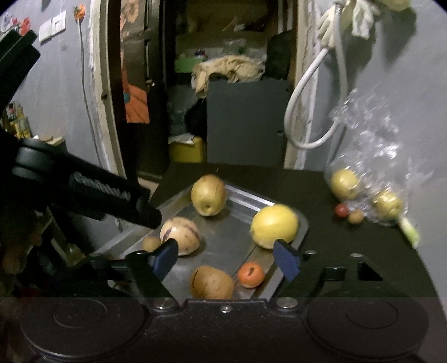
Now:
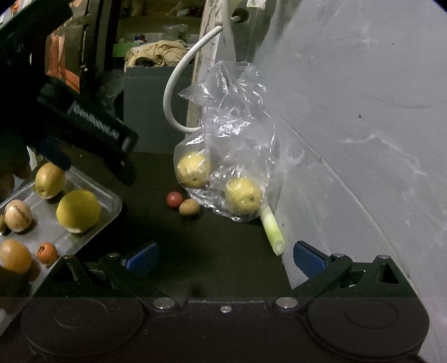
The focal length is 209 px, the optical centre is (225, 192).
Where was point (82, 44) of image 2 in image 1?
[145, 59]
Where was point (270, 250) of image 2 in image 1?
[409, 246]
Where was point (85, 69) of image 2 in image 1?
[153, 84]
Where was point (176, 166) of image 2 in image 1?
[331, 183]
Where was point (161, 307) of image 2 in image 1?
on the gripper
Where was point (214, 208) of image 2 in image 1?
[367, 216]
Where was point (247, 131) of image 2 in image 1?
[398, 155]
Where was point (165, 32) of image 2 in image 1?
[225, 47]
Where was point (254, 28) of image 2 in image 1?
[348, 51]
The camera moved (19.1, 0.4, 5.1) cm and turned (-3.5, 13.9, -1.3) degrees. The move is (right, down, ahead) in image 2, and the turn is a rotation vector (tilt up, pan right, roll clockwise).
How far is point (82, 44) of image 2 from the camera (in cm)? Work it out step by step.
Same point in image 1: (145, 59)
Lens distortion: too large to triangulate
Depth by eye ~ 89.7 cm
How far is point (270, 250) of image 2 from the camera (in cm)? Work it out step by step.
Same point in image 1: (409, 246)
Lens distortion: too large to triangulate
Depth by eye ~ 27.7 cm
